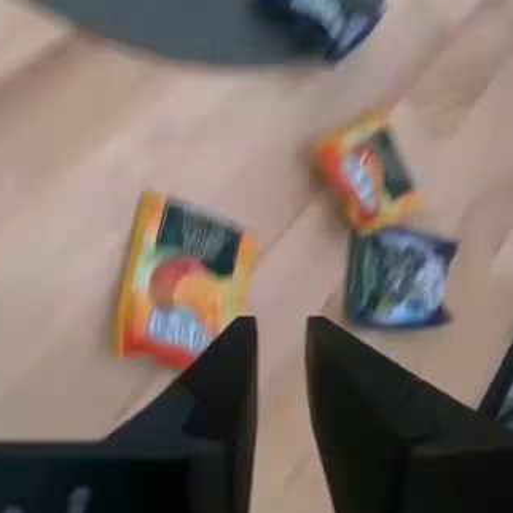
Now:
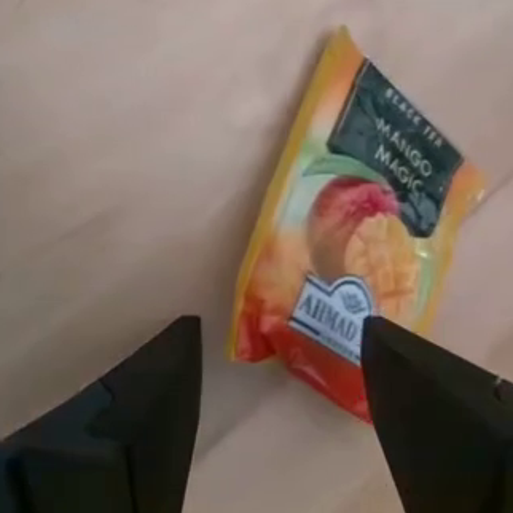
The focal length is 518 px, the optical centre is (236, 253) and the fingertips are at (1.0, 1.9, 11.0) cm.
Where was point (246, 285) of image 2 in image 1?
[123, 322]
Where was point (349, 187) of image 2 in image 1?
[170, 264]
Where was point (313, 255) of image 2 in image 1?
[155, 302]
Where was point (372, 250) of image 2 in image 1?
[189, 293]
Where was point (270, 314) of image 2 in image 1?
[136, 333]
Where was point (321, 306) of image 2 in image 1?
[165, 325]
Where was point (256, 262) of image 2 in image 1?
[127, 310]
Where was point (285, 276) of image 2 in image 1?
[143, 314]
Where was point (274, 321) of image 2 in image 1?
[140, 335]
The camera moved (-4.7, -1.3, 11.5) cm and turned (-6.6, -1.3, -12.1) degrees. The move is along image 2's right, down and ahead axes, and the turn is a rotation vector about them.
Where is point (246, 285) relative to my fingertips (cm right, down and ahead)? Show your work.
In image 1: (123, 322)
Lens distortion: small
Without the rotation = (123, 322) rotated by (6.6, 1.3, 12.1) degrees = (130, 239)
Parallax in x = 130 − 246 = -116 px
Pixels from centre = 130 − 236 = -106 px
Depth = (focal length × move right − pixels from centre × move ahead) / parallax = (518 × (-4.7) − (-106) × 11.5) / (-116) = (-2434.6 − (-1219)) / (-116) = -1215.6 / (-116) = 10.5 cm
Right of the camera = (x − centre x) × depth / focal length = (246 − 236) × 10.5 / 518 = 0.2 cm
Down from the camera = (y − centre y) × depth / focal length = (285 − 253) × 10.5 / 518 = 0.6 cm
Offset = (right, down, depth) − fingertips = (0.2, 0.6, 10.5) − (1.0, 1.9, 11.0) = (-0.8, -1.3, -0.5) cm
Between the fingers? maybe
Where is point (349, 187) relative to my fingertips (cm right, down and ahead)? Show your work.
In image 1: (170, 264)
Lens distortion: small
Without the rotation = (170, 264) rotated by (6.6, 1.3, 12.1) degrees = (187, 192)
Parallax in x = 187 − 349 = -162 px
Pixels from centre = 187 − 236 = -49 px
Depth = (focal length × move right − pixels from centre × move ahead) / parallax = (518 × (-4.7) − (-49) × 11.5) / (-162) = (-2434.6 − (-563.5)) / (-162) = -1871.1 / (-162) = 11.5 cm
Right of the camera = (x − centre x) × depth / focal length = (349 − 236) × 11.5 / 518 = 2.5 cm
Down from the camera = (y − centre y) × depth / focal length = (187 − 253) × 11.5 / 518 = -1.5 cm
Offset = (right, down, depth) − fingertips = (2.5, -1.5, 11.5) − (1.0, 1.9, 11.0) = (1.5, -3.4, 0.5) cm
Between the fingers? no
